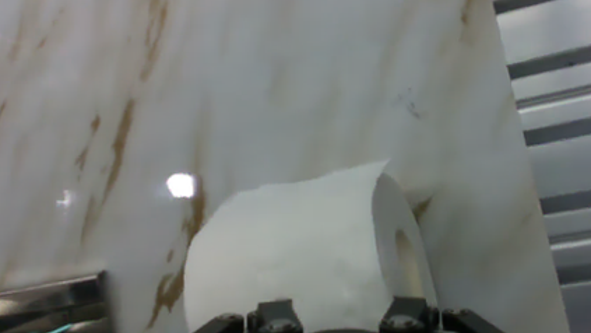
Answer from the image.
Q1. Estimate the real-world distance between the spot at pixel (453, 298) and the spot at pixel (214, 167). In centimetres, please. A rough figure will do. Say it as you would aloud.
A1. Eighteen centimetres.

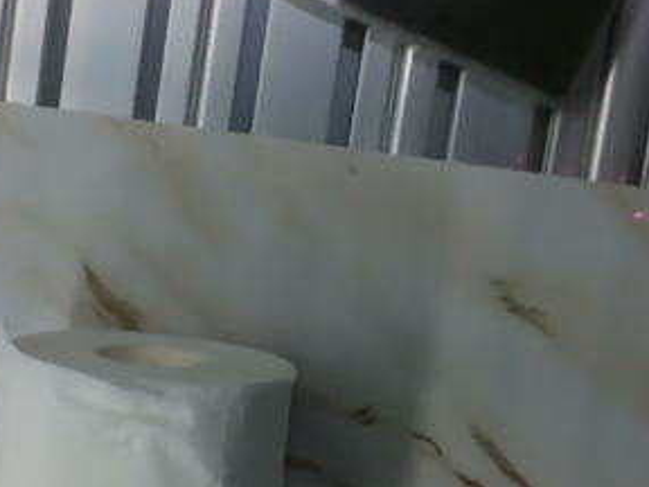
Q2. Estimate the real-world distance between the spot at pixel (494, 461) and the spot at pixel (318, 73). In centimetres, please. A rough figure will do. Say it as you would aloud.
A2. Seventeen centimetres.

